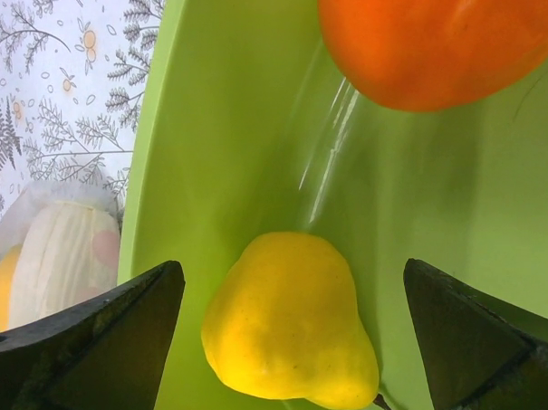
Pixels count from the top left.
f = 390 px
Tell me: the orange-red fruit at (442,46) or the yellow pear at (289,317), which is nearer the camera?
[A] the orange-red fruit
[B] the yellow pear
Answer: A
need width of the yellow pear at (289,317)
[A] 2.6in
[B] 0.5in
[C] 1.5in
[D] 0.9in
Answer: A
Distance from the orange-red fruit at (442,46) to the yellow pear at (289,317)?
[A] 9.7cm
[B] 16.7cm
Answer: A
